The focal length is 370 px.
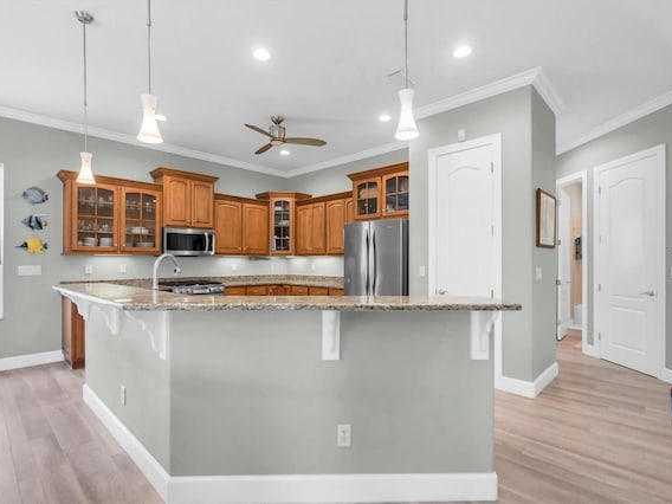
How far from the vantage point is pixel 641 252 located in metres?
4.15

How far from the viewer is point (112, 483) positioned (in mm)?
2070

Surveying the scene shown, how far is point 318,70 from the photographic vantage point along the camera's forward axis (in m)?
3.34

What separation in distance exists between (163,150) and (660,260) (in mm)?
6281

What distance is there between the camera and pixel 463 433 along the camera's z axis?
6.35 ft

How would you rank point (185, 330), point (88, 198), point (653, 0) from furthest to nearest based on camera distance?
point (88, 198) → point (653, 0) → point (185, 330)

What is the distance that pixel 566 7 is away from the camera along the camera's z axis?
2501mm

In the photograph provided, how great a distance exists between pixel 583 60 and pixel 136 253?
5232 millimetres

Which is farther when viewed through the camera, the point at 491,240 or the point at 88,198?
the point at 88,198

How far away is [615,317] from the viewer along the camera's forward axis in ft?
14.7

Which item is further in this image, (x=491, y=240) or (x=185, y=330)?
(x=491, y=240)

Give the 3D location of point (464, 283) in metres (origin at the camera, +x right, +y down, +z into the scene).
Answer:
(1.28, 0.31, 3.75)

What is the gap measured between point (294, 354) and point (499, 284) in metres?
2.38

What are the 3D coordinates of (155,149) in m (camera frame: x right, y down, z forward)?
(-2.57, -1.46, 5.34)

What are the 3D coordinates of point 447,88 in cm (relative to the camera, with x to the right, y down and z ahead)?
(108, -158, 361)

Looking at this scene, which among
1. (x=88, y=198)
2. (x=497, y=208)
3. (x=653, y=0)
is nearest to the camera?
(x=653, y=0)

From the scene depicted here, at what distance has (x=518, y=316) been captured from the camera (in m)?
3.46

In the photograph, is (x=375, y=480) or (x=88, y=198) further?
(x=88, y=198)

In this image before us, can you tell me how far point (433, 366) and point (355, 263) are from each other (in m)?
2.81

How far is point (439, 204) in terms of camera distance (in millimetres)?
3939

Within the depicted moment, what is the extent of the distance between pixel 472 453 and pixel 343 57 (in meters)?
2.99

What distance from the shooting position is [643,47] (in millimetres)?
2957

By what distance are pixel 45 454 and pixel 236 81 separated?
3.25 m
